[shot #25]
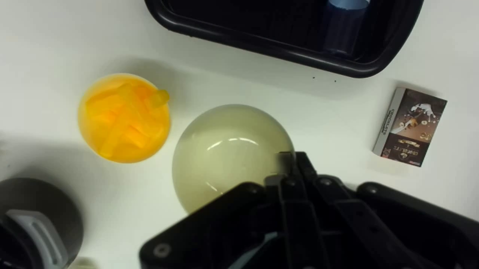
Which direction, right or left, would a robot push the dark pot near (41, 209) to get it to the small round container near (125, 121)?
right

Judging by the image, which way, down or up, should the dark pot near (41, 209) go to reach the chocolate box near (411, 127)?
up

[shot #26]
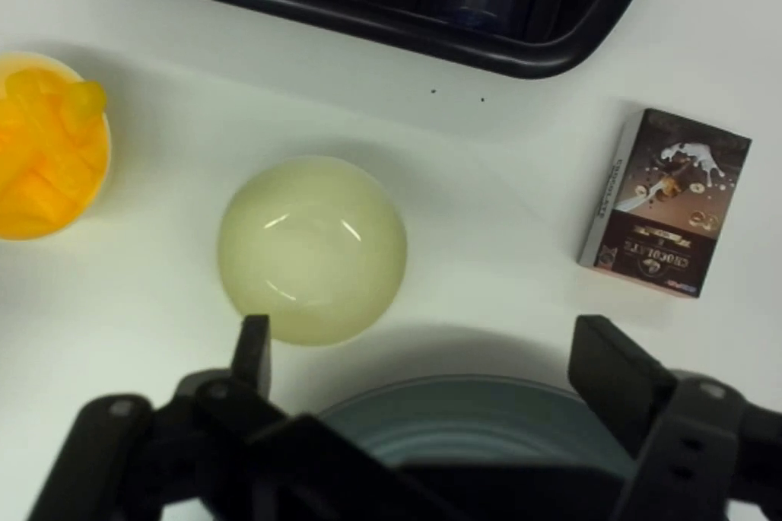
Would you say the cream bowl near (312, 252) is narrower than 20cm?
yes

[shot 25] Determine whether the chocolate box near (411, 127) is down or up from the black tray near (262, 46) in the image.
down

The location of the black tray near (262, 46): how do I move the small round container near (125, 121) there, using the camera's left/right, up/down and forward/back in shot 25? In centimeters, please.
right: 12.3cm, up: 6.7cm, back: 0.2cm

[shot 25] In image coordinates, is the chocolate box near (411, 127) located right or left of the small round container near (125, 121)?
right

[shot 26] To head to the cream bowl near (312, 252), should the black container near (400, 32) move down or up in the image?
down

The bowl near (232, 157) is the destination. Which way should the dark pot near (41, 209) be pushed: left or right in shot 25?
right

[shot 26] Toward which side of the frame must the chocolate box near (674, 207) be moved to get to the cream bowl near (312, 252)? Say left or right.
left

